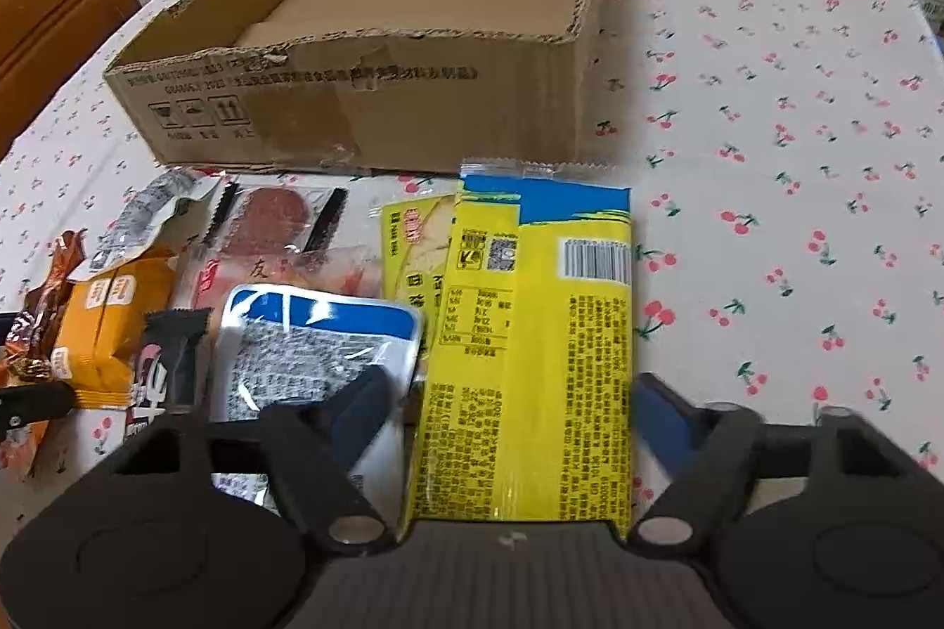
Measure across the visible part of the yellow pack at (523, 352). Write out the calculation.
True span ~ 6.1 cm
Edge pixels: (431, 346), (630, 359)
Span in the image = sqrt((630 - 431)**2 + (359 - 346)**2) = 199 px
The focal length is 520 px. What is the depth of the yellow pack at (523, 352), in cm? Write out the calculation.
Depth = focal length * true span / span in the image = 520 * 6.1 / 199 = 15.9 cm
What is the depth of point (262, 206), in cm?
23.5
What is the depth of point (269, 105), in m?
0.213
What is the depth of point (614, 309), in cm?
16.5
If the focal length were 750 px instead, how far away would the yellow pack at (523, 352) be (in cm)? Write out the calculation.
Depth = focal length * true span / span in the image = 750 * 6.1 / 199 = 23.0 cm
